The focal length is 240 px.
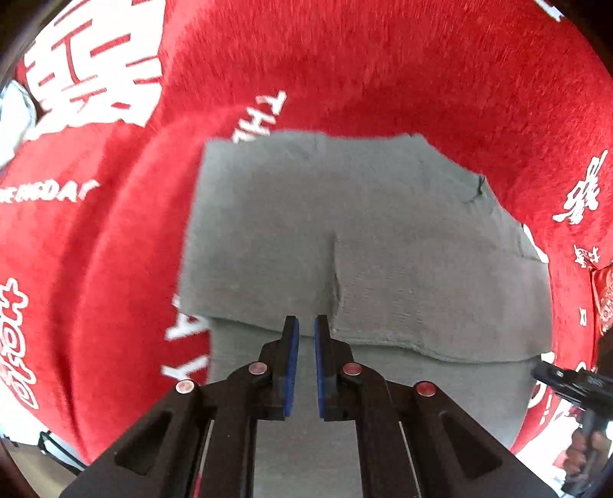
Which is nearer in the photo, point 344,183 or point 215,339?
point 215,339

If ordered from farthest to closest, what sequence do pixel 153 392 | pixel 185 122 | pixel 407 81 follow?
pixel 185 122, pixel 407 81, pixel 153 392

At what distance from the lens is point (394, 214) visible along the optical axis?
20.2 cm

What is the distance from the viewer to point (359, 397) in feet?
0.221

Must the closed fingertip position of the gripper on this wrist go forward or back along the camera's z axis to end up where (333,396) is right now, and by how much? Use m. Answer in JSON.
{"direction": "back", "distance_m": 0.059}

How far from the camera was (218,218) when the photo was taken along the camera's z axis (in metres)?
0.163

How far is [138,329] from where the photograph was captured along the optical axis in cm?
14.8

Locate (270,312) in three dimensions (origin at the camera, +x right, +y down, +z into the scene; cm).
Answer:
(-2.5, 3.5, 15.0)

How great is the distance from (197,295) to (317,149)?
16.9 centimetres

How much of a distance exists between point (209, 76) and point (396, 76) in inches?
8.32

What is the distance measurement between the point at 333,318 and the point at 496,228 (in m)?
0.261

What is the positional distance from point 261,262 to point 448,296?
15.5cm

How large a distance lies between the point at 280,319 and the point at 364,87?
0.244 metres

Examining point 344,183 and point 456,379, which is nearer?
point 456,379

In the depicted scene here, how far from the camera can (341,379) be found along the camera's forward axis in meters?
0.078

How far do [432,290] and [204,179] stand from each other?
0.210 metres

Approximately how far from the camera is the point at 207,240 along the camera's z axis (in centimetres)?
15.5

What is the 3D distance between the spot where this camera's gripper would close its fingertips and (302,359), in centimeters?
3.8

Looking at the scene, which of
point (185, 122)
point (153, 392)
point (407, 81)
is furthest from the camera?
point (185, 122)

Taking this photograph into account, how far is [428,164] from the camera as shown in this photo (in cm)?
24.0

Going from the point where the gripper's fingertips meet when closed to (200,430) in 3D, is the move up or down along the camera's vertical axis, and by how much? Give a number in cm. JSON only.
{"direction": "down", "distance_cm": 2.4}

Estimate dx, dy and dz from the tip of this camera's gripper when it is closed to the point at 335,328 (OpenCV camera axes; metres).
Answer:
(0.018, 0.012, 0.023)

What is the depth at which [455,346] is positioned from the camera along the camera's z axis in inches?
5.98

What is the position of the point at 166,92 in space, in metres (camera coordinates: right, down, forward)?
(-0.185, -0.217, 0.206)

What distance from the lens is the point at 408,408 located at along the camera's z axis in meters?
0.064

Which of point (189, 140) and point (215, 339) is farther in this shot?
point (189, 140)

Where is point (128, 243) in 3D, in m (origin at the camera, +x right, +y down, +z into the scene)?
(-0.168, -0.014, 0.170)
